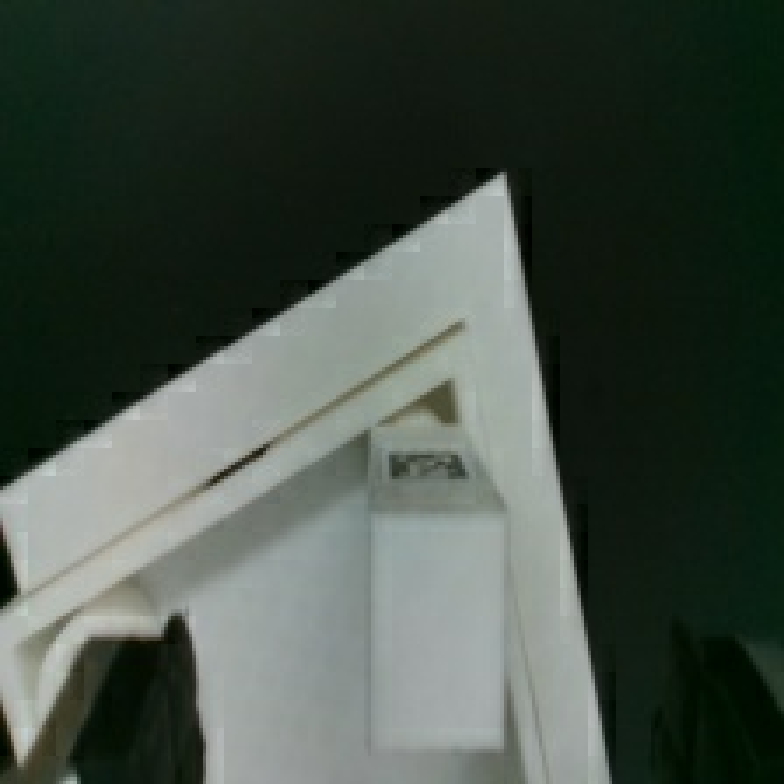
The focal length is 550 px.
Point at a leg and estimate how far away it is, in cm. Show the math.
Location: (435, 614)
Edge pixels: (372, 589), (505, 589)
Apparent size = 505 − 372 = 133 px
True size ≈ 2.8 cm
Distance = focal length × true size ÷ apparent size = 550 × 2.8 ÷ 133 = 11.6 cm
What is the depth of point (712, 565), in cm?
21.7
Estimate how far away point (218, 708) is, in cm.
21.0
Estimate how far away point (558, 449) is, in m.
0.212
